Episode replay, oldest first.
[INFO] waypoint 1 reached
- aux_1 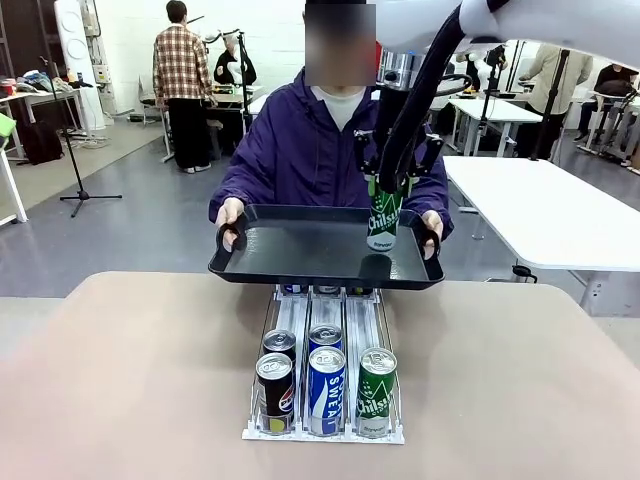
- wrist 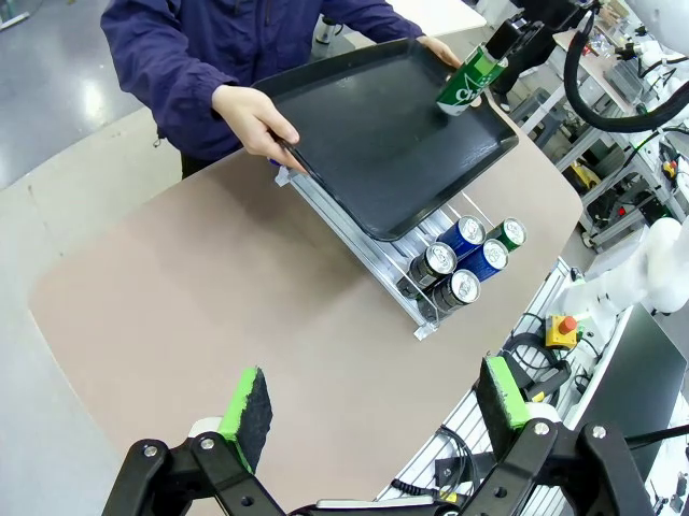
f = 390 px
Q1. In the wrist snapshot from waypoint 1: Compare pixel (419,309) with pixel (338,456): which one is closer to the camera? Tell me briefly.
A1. That's pixel (338,456).

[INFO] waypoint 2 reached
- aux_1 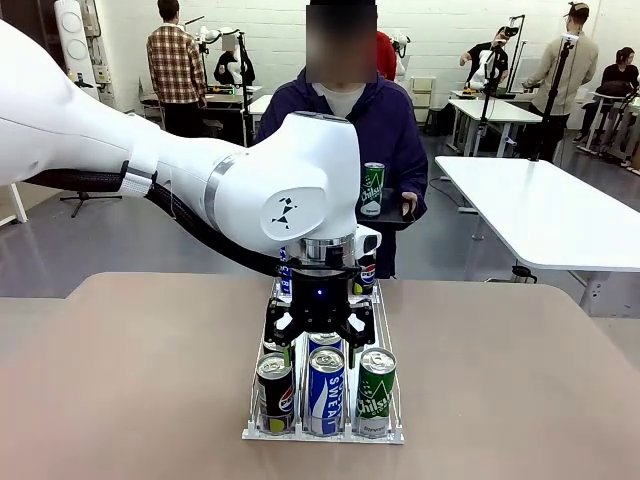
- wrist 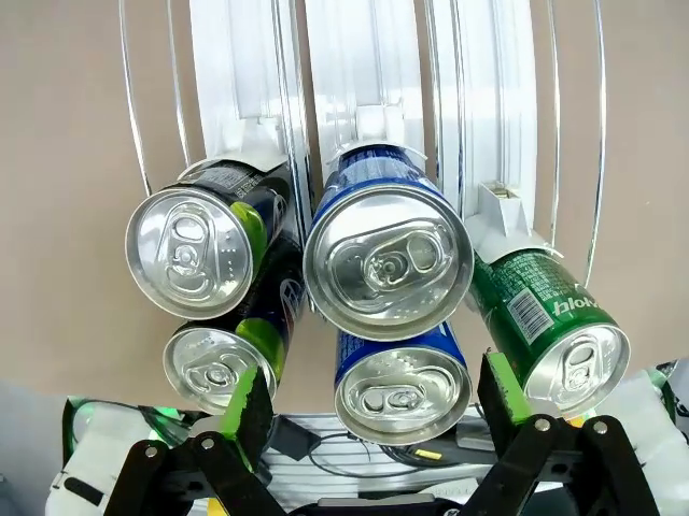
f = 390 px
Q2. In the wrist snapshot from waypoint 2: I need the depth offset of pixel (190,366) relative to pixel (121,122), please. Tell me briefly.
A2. I'd say -7.2 centimetres.

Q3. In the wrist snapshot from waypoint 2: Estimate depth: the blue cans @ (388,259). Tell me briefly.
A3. About 11.4 centimetres.

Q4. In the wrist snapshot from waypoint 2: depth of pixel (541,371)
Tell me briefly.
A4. Approximately 13.0 centimetres.

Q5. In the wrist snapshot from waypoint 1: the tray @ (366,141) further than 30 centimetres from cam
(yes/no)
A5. yes

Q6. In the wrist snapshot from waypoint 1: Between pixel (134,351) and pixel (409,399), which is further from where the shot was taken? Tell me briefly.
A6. Looks like pixel (409,399).

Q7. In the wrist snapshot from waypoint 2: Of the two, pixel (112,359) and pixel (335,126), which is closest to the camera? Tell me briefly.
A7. Pixel (335,126) is the nearer one.

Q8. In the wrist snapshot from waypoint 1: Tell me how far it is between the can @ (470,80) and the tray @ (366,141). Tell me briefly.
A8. It comes to 18.2 centimetres.

